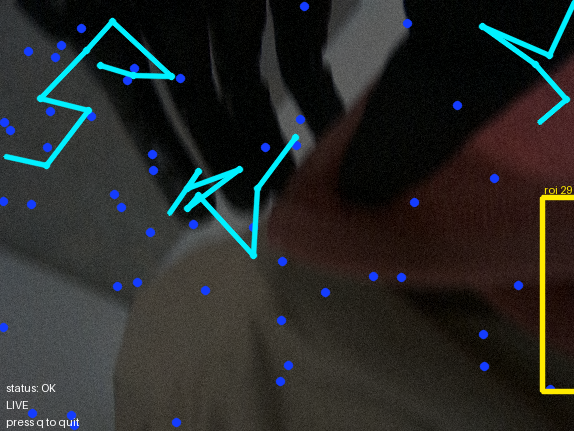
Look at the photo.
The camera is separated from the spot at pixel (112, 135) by 56 centimeters.
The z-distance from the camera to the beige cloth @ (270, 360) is 18 centimeters.
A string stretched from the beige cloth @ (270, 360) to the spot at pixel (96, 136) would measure 52 centimeters.
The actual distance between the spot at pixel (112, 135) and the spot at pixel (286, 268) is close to 49 centimeters.
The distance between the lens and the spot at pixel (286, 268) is 20 centimeters.
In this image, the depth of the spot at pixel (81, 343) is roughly 49 centimeters.
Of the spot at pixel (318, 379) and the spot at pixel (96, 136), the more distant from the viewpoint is the spot at pixel (96, 136).
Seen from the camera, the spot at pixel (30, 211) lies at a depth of 55 centimeters.
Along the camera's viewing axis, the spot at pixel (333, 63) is 56 centimeters out.
